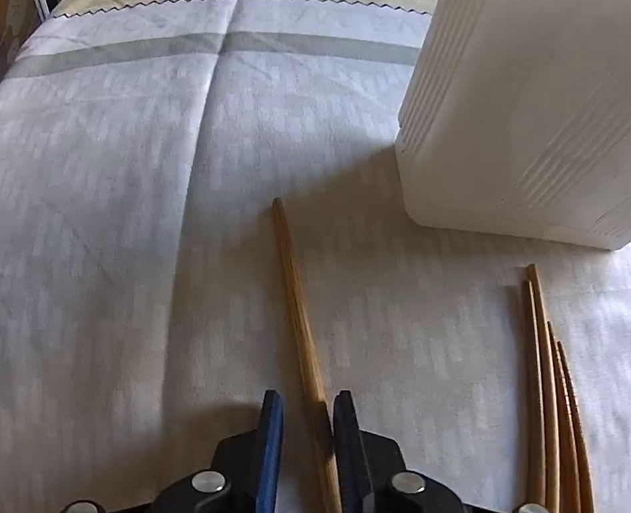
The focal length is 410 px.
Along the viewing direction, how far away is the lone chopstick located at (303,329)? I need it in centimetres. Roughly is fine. 14 cm
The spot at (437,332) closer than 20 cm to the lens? yes
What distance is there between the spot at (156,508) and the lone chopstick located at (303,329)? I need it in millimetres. 81 mm
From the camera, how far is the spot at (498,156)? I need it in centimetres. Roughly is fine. 12 cm
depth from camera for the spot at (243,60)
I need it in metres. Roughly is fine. 0.20 m
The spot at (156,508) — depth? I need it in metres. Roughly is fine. 0.06 m
